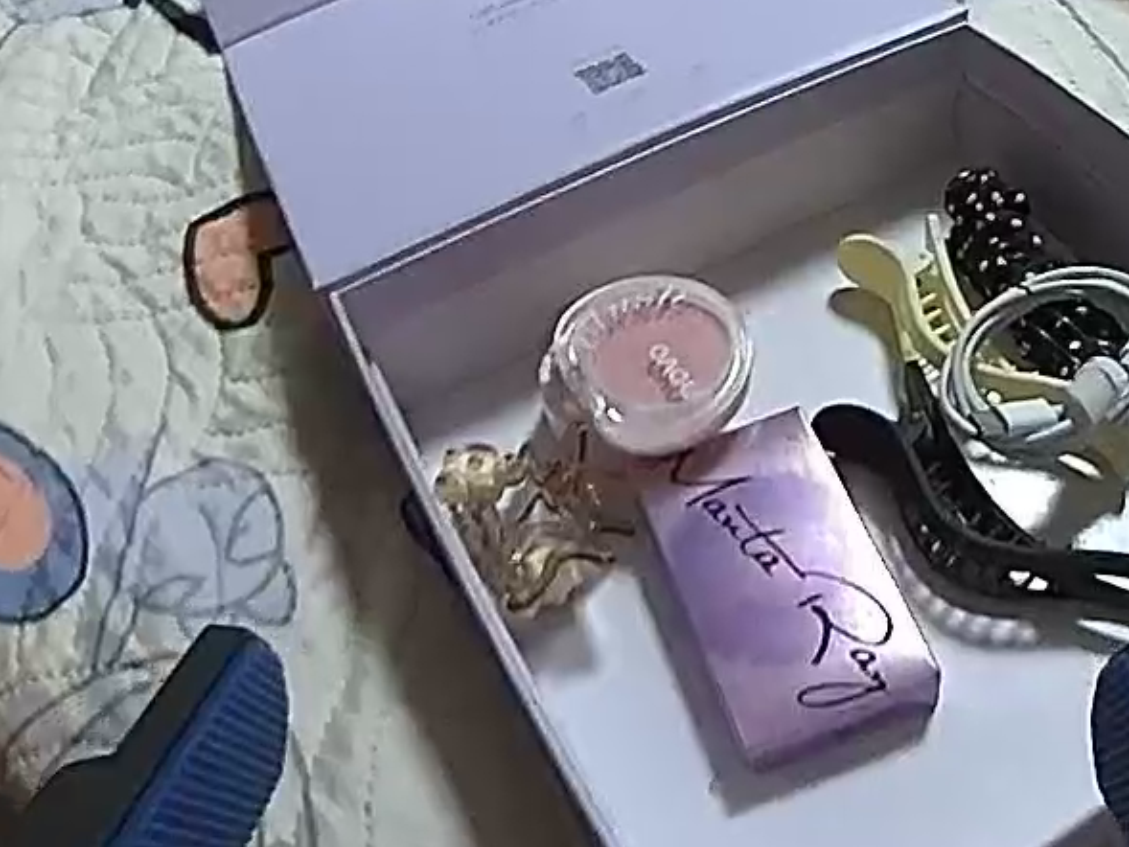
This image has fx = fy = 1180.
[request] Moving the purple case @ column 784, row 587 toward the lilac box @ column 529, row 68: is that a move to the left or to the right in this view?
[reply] left
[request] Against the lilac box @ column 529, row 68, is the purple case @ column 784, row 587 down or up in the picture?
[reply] down
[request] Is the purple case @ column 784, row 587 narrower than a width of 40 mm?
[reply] no
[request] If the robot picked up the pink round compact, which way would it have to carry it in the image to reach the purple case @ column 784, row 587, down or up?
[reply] down
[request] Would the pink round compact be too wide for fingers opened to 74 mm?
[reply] no
